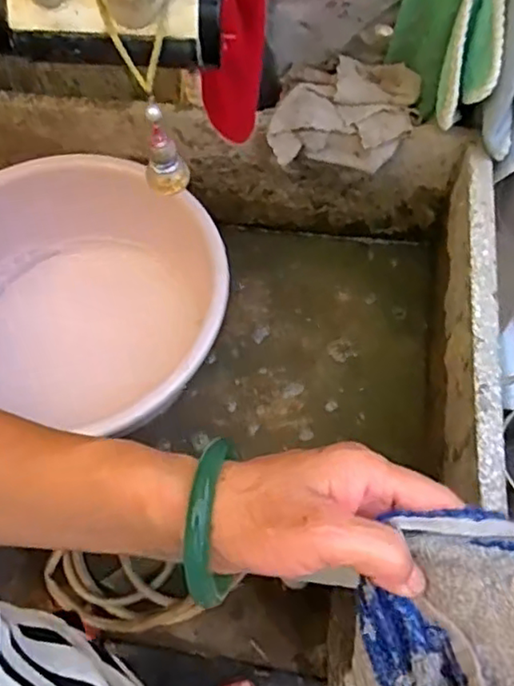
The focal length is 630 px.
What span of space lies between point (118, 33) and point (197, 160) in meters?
0.390

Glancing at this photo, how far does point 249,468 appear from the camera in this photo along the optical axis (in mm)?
284

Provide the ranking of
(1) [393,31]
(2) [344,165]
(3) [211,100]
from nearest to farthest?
(3) [211,100], (1) [393,31], (2) [344,165]

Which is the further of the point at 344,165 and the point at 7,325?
the point at 7,325

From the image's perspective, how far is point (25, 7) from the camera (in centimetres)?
38.7

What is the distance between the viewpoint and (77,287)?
900 mm

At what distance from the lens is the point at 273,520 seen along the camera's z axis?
0.845 ft

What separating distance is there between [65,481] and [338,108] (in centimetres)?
54.5

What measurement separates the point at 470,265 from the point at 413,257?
0.745 feet

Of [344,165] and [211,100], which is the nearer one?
[211,100]

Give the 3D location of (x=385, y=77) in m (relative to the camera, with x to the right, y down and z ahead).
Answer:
(0.144, -0.300, 0.710)

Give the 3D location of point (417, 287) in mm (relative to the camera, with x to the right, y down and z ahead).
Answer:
(210, -74, 827)

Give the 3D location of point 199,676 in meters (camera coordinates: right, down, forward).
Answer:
(-0.113, 0.647, 1.226)

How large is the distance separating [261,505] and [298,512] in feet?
0.054

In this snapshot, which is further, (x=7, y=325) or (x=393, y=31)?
(x=7, y=325)

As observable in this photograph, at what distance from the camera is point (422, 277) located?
2.733ft

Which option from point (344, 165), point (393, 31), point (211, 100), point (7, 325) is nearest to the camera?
point (211, 100)

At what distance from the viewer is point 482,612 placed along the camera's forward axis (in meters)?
0.251

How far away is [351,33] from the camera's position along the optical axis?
2.188ft

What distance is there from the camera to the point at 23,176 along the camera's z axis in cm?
78.9

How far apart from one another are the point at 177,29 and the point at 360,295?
501 mm

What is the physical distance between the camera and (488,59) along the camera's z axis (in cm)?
59.8

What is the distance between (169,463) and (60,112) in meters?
0.578
